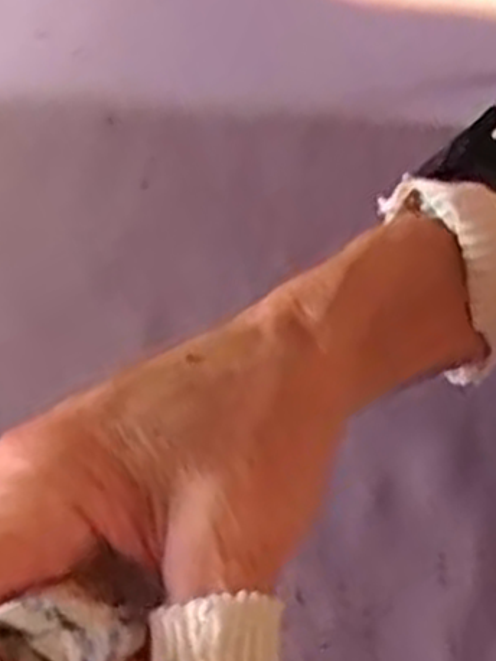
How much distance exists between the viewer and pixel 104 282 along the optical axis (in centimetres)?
45.9

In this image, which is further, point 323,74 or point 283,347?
point 323,74

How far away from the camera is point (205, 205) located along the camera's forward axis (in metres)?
0.468

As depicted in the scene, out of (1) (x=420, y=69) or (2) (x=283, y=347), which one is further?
(1) (x=420, y=69)

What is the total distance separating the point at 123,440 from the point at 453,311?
11.1 centimetres

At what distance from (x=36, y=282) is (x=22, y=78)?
109 millimetres

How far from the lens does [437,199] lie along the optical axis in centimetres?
29.5

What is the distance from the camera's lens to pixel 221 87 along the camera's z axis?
496 millimetres

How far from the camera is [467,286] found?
301 millimetres

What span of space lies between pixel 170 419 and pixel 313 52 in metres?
0.306

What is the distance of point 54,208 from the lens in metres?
0.468

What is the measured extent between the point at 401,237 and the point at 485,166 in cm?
4.3

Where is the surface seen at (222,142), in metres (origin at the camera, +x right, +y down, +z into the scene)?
(-0.011, -0.080, 0.479)

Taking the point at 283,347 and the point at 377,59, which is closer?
the point at 283,347

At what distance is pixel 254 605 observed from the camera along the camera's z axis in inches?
8.60

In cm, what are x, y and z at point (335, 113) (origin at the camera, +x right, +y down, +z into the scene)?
(3.8, -9.4, 48.4)

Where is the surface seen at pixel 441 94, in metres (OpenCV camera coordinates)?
(0.085, -0.104, 0.486)

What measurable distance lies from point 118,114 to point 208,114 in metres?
0.040

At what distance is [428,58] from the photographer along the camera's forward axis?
0.492 m

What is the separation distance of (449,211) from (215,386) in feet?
0.294

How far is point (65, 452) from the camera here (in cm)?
22.6
